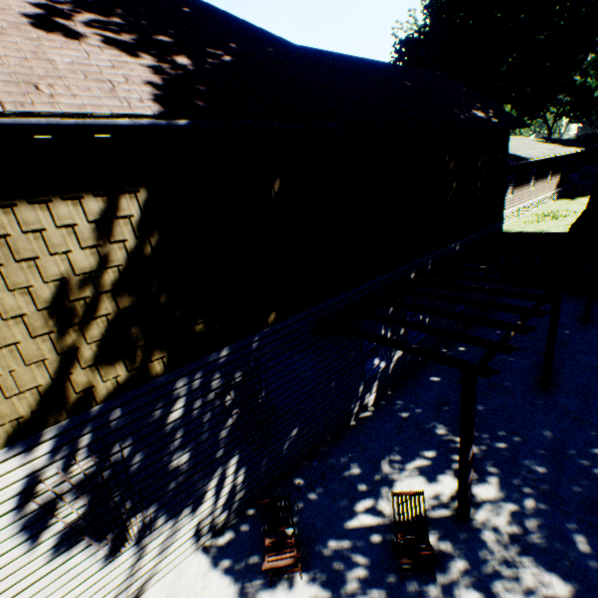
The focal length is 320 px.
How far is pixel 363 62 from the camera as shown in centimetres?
978

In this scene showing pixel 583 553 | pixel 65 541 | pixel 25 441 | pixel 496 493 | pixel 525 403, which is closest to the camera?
pixel 25 441

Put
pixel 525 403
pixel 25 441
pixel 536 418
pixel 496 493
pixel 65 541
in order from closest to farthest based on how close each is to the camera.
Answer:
pixel 25 441, pixel 65 541, pixel 496 493, pixel 536 418, pixel 525 403

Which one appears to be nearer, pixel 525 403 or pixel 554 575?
pixel 554 575

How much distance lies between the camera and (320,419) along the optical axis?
294 inches

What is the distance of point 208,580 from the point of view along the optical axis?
5288mm

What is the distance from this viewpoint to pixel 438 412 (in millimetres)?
8154

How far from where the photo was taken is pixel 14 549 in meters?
4.03

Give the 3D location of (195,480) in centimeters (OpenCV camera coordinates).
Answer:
(-180, 318, 555)

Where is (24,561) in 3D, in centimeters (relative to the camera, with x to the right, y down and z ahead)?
(-352, 338, 412)

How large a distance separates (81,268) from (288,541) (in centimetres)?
515

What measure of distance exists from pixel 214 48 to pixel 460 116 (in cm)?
695

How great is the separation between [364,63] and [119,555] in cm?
1285

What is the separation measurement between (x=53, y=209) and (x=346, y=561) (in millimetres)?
6659

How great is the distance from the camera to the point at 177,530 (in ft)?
18.0

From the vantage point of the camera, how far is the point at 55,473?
419 cm

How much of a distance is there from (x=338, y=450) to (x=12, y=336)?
6.45 meters

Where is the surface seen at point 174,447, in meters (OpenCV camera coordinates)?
(-2.02, 2.43, 5.20)

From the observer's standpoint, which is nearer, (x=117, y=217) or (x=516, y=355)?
(x=117, y=217)

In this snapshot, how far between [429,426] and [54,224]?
8249 mm

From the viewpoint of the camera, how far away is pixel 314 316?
6.79 meters

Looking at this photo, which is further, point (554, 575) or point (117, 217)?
point (554, 575)

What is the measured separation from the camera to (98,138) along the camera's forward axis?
3889 millimetres
